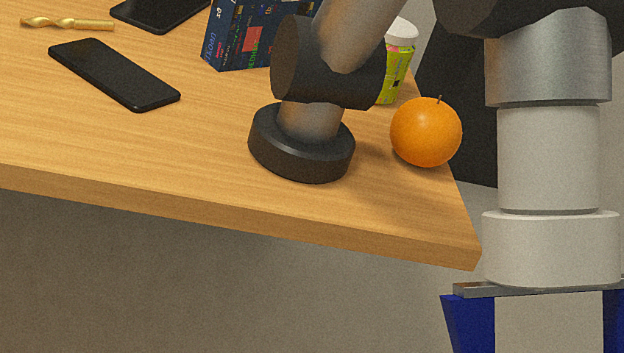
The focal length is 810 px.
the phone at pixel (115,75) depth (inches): 33.5
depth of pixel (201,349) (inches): 58.6
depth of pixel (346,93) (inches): 29.8
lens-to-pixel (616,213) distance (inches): 15.9
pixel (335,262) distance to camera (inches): 71.7
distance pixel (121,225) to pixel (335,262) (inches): 18.9
